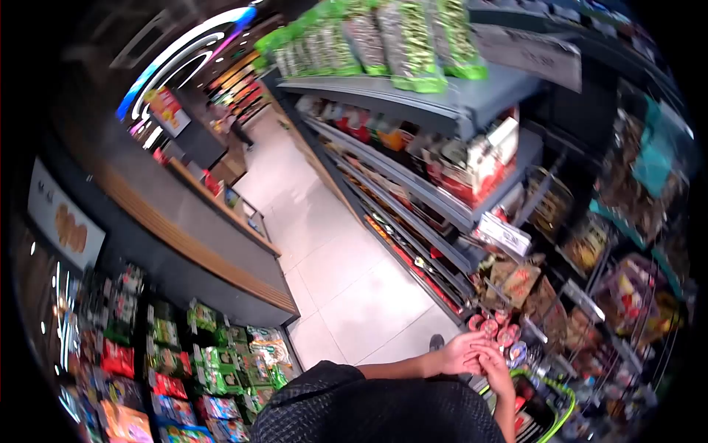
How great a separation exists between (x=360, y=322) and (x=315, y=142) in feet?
4.521

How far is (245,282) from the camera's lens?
150.1 centimetres

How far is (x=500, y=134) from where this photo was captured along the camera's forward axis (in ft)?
1.084

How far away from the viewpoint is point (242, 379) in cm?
109.2

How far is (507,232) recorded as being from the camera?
324 mm

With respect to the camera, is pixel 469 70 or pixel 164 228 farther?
pixel 164 228

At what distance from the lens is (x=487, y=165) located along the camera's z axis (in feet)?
1.192

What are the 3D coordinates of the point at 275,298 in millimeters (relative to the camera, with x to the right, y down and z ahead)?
(-721, 619, 1778)

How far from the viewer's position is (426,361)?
42.4cm

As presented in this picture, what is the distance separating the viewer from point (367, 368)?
442 millimetres

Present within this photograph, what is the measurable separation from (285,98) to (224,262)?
45.51 inches

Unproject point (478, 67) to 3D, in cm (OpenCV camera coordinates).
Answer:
(19.5, -25.9, 26.6)

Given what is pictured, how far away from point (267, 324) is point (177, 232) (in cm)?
110.9

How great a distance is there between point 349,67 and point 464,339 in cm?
71.8

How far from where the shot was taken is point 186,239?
1127 mm

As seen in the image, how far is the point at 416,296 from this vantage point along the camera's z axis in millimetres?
1622

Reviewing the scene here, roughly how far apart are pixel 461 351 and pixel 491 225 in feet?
0.983

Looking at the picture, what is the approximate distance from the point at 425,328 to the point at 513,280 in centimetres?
98.0

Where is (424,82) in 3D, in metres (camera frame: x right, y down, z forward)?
(0.099, -0.218, 0.285)
